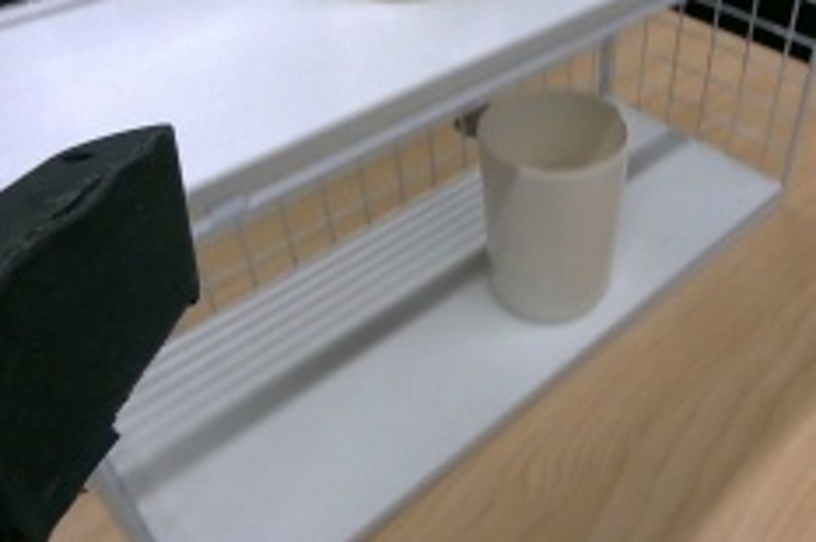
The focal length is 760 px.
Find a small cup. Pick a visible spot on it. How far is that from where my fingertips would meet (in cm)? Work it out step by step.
Where the fingertips would meet: pixel (579, 181), depth: about 11.2 cm
Small cup: pixel (551, 201), depth: about 33.5 cm
Ahead = object depth - fingertip depth = 33.5 - 11.2 = 22.3 cm
Right of the fingertips: about 0.8 cm
Down from the fingertips: about 1.2 cm
Straight-line distance = sqrt(ahead^2 + right^2 + down^2) = sqrt(22.3^2 + 0.8^2 + 1.2^2) = 22.3 cm
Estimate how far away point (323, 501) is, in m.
0.317
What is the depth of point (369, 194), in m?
0.502
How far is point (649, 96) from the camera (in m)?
0.596
